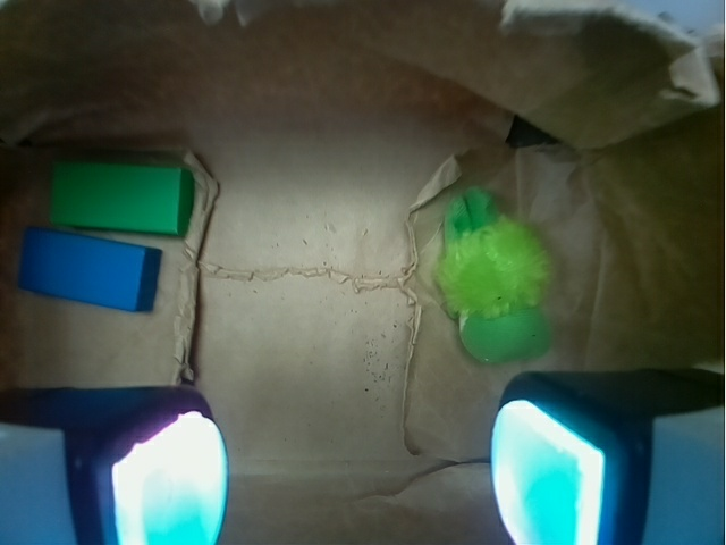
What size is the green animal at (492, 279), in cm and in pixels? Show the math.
Physical span ≈ 7.5 cm
Edges: (491, 195), (493, 362)
Span in pixels = √((493 − 491)² + (362 − 195)²) = 167 px
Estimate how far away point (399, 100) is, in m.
0.169
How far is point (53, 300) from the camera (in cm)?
17.2
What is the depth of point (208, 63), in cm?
14.8
